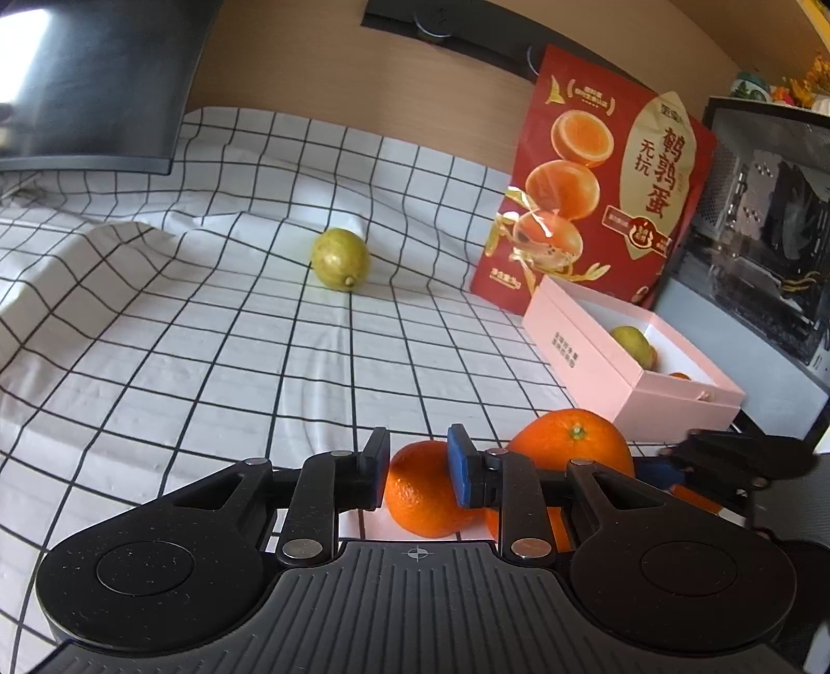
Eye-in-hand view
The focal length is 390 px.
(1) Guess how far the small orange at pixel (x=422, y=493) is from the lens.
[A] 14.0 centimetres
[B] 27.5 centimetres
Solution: A
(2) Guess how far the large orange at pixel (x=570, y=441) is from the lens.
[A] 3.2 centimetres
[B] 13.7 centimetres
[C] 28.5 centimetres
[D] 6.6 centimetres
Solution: B
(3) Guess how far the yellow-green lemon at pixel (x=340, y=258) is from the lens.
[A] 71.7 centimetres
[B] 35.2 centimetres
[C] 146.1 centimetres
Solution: B
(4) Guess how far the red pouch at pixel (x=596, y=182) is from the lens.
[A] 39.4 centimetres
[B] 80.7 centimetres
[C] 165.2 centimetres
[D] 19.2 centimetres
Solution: A
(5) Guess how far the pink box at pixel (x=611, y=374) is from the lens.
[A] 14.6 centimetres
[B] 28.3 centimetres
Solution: B
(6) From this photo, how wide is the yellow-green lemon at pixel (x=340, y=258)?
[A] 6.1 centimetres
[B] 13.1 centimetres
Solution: A
